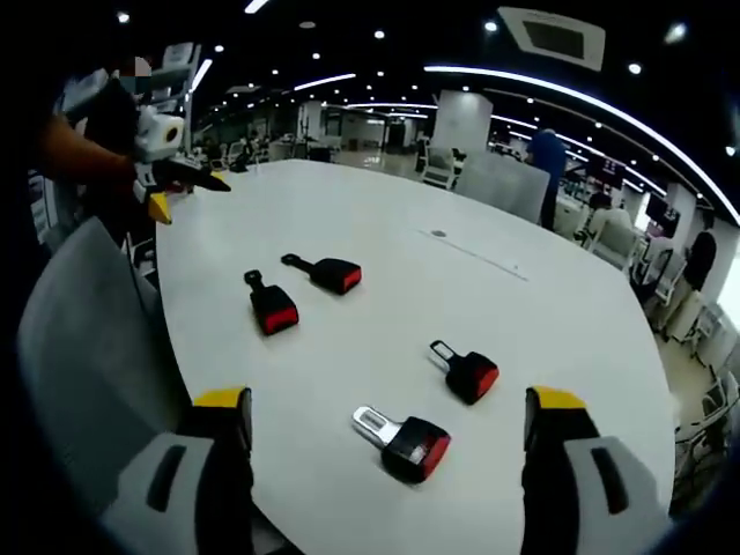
Prompt: Along the viewing direction, how far away is pixel (275, 89)?
Response: 4.34 m

Prompt: What's the distance to pixel (303, 90) from the camera position?
Response: 4.64 m

Prompt: How far does the camera sit from pixel (362, 113)?
Response: 5.34 m

Prompt: In this picture, how far from the camera is pixel (266, 146)?
Response: 4.44 m

Prompt: What's the depth of pixel (471, 458) in this frame?
Response: 0.17 m

Prompt: How far into the scene is pixel (199, 273), counting from the camera?
Response: 0.35 m

Prompt: Quick one: depth of pixel (574, 352)?
Response: 0.29 m

Prompt: Distance between pixel (574, 352) and pixel (275, 89) please
Response: 7.12 m

